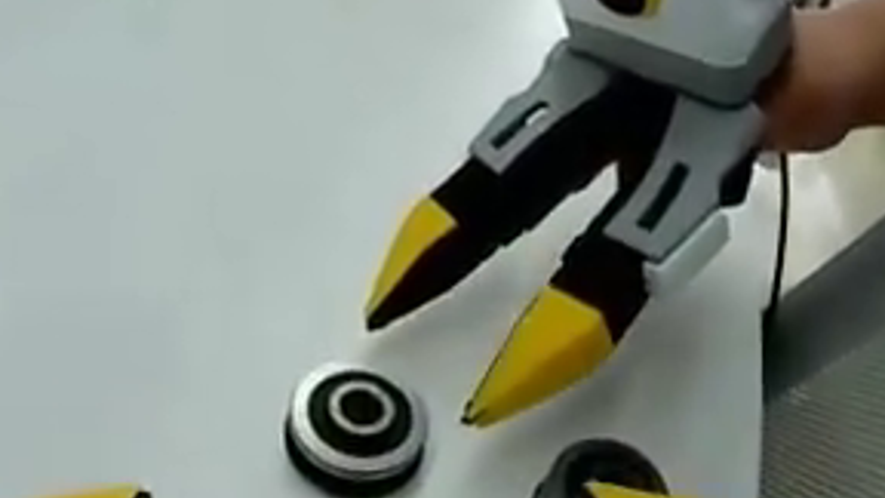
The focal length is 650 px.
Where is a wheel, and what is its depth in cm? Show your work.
Pixel: (354, 422)
Endpoints: (291, 411), (422, 454)
Apparent size = √((422 - 291)² + (454 - 411)²) = 138 px
Physical size ≈ 4.0 cm
Depth = focal length × physical size / apparent size = 650 × 4.0 / 138 = 18.8 cm
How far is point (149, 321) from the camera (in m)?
0.219
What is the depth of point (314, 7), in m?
0.489
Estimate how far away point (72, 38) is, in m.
0.385
